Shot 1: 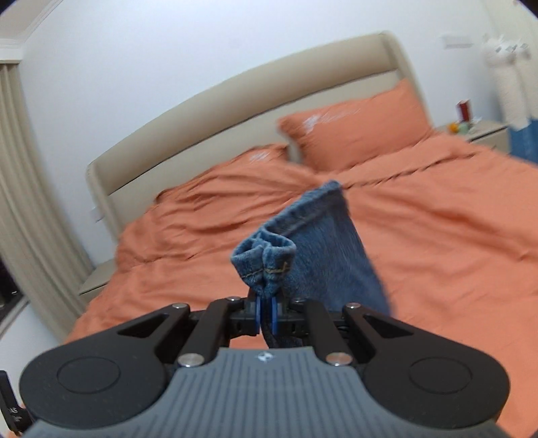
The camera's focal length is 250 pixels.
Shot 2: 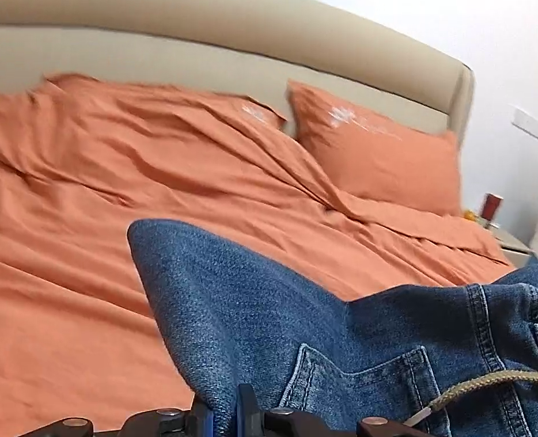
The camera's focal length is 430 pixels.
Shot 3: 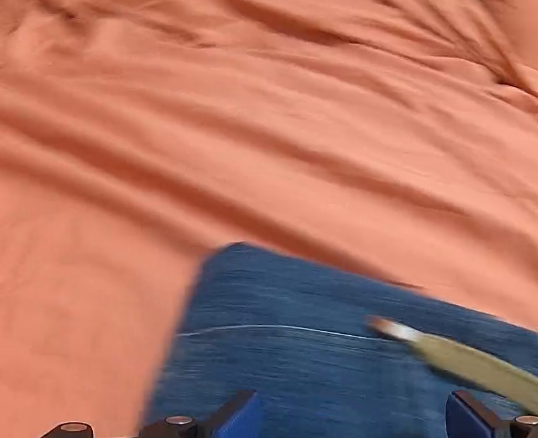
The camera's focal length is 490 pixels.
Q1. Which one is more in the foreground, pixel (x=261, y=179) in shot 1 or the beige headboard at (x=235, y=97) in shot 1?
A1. Pixel (x=261, y=179) in shot 1.

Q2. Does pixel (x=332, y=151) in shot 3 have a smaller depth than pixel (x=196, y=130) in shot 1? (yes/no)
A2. Yes.

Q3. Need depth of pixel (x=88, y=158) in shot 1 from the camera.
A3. 1277 millimeters.

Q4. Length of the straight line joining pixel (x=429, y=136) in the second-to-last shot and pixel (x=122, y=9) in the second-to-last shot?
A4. 1082 millimeters.

